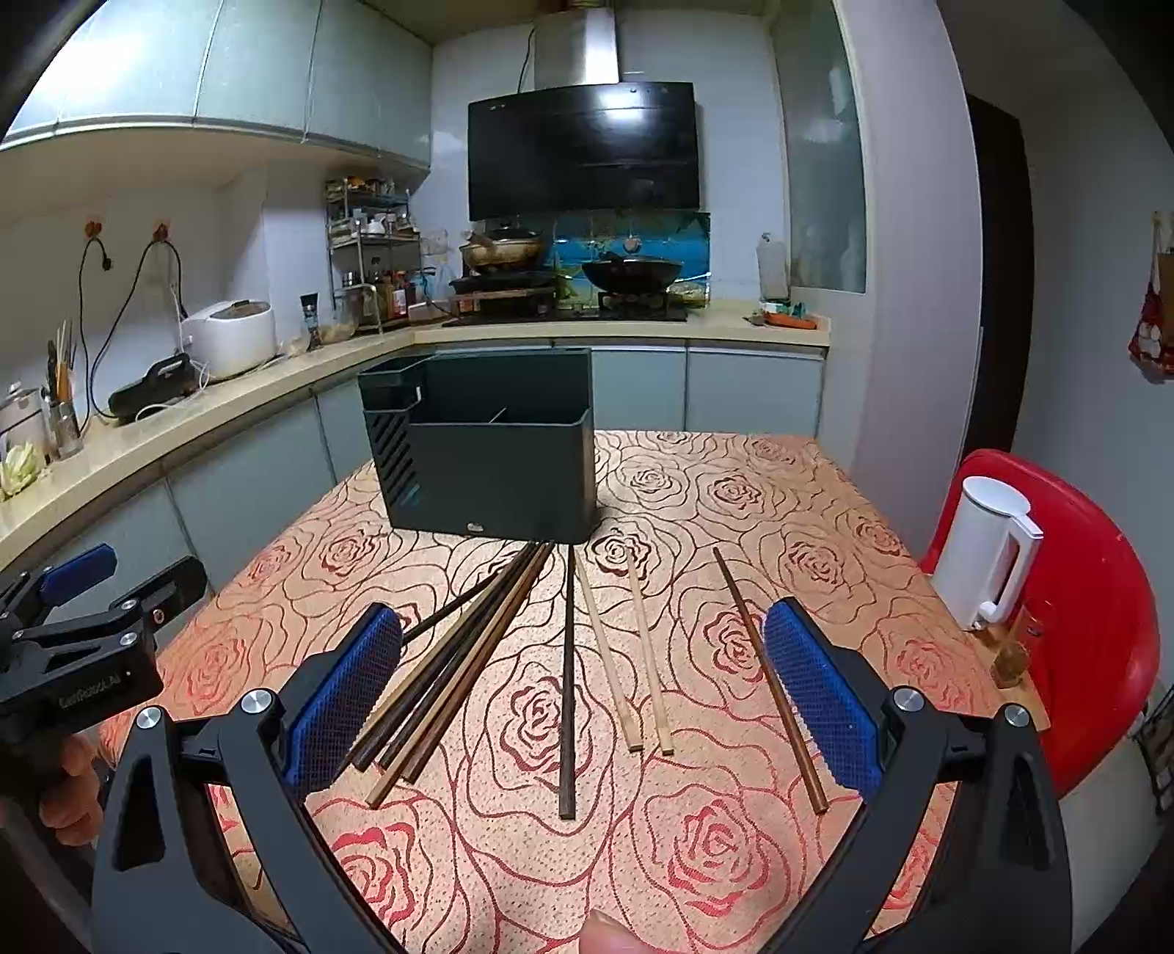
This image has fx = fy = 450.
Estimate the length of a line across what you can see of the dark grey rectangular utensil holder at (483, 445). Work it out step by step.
Actual span: about 16.8 cm
Edges: (474, 354), (481, 535)
Span in pixels = sqrt((481 - 474)^2 + (535 - 354)^2) = 181 px
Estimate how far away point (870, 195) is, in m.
0.652
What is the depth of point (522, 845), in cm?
16.4
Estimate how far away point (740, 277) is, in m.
1.503
